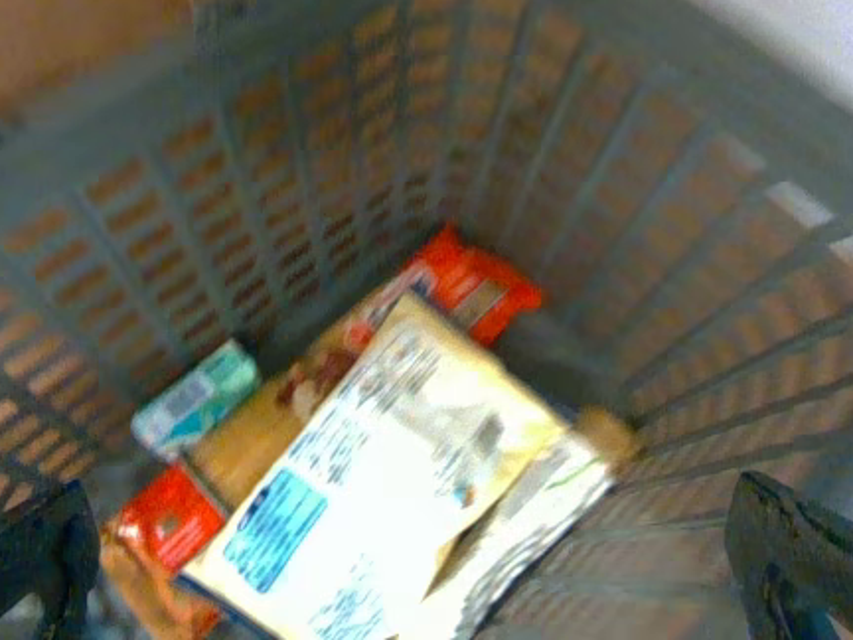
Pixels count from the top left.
How far is the grey slotted basket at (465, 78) from me, looking through this camera? A rough figure will do.
Answer:
37 cm
Which direction, left or right, aligns the end effector with the grey slotted basket?
Answer:
right
Which way, up or down in its own camera frame, should the end effector shift to point directly at the grey slotted basket?
Answer:
up
